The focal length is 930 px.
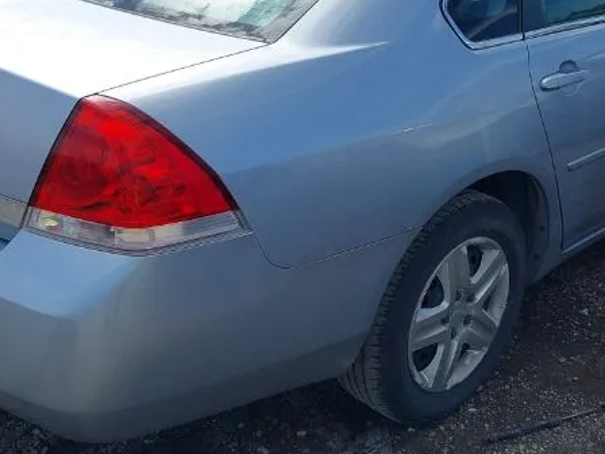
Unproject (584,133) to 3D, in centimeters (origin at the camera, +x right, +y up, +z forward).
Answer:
(88, 29, 287)

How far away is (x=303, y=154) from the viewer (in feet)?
6.87

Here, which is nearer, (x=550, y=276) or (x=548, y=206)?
(x=548, y=206)

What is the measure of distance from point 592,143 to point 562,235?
31cm

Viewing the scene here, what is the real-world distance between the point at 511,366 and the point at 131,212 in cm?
158

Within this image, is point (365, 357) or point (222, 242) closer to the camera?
point (222, 242)

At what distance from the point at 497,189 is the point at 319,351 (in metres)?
0.87

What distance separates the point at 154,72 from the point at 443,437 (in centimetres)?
137

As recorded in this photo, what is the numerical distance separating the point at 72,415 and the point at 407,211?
919mm

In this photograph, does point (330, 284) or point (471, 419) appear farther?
point (471, 419)

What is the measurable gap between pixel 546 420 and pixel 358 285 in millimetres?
875

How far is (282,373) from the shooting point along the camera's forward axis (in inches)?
90.0

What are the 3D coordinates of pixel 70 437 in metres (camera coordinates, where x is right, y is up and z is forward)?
(-0.53, -0.48, 2.18)

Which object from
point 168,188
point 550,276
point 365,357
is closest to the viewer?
point 168,188

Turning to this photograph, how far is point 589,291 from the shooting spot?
3513 mm

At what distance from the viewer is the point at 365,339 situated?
2.43 metres

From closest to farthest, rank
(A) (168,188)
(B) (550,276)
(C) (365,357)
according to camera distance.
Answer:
(A) (168,188) → (C) (365,357) → (B) (550,276)

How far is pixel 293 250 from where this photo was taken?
83.4 inches

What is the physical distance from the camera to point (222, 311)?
2055 millimetres

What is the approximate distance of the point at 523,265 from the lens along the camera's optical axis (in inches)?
112

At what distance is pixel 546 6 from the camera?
280 centimetres

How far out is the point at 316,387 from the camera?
292 centimetres

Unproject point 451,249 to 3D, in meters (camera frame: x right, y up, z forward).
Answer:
(0.41, -0.06, 2.53)
